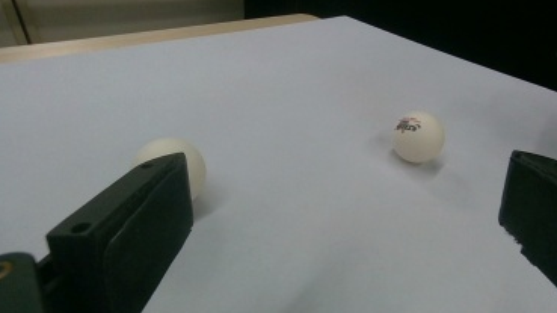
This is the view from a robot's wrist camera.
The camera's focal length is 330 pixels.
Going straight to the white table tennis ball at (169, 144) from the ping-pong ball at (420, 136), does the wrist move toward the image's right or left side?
left
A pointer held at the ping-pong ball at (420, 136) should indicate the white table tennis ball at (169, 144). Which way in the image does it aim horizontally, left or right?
left
